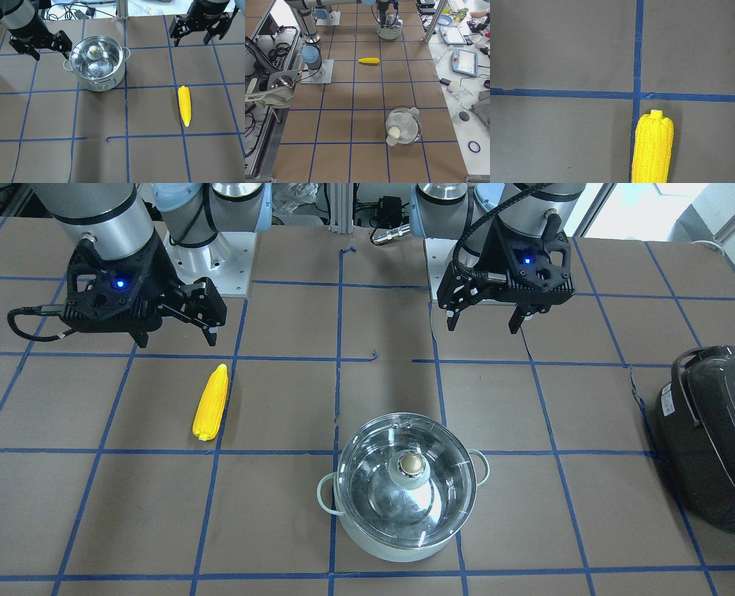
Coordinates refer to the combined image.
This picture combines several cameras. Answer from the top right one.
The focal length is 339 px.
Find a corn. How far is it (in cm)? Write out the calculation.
Position in the image: (652, 173)
Edges: (632, 173), (668, 177)
Size in the image = √((668 − 632)² + (177 − 173)²) = 36 px
Real size ≈ 4.8 cm
Depth = focal length × real size ÷ size in the image = 339 × 4.8 ÷ 36 = 45.2 cm
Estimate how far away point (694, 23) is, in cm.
45.6
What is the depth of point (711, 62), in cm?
46.4
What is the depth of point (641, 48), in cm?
46.3
